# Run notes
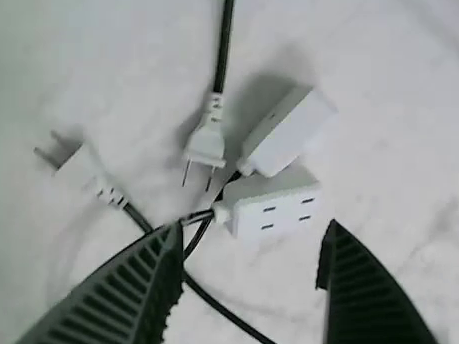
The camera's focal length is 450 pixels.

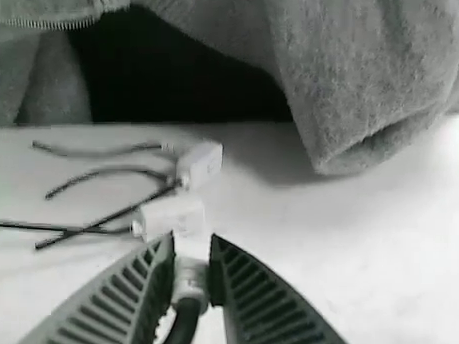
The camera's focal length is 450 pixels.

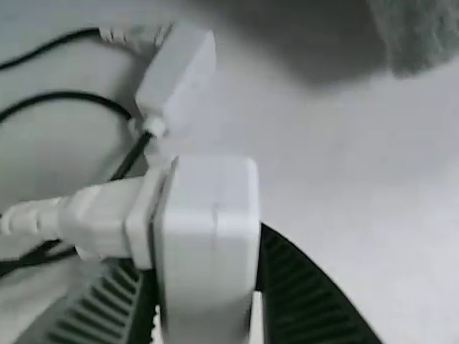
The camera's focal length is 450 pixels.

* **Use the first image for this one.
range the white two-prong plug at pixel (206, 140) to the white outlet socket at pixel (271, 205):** 4.7 centimetres
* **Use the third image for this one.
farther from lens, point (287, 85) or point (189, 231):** point (287, 85)
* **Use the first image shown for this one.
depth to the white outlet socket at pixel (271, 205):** 23.2 centimetres
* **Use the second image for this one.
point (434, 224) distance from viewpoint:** 39.4 centimetres
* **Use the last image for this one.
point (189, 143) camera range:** 23.2 centimetres
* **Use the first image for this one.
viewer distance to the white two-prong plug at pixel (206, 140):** 23.3 centimetres
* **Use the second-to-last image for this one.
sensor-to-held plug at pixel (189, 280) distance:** 12.2 centimetres
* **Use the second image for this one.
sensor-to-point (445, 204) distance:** 41.5 centimetres
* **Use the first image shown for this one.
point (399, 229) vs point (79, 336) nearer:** point (79, 336)
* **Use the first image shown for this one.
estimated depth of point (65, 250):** 24.9 centimetres
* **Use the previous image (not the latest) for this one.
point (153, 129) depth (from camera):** 48.0 centimetres
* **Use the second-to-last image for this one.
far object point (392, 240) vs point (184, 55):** point (184, 55)
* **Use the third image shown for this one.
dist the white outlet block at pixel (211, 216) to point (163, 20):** 18.0 centimetres
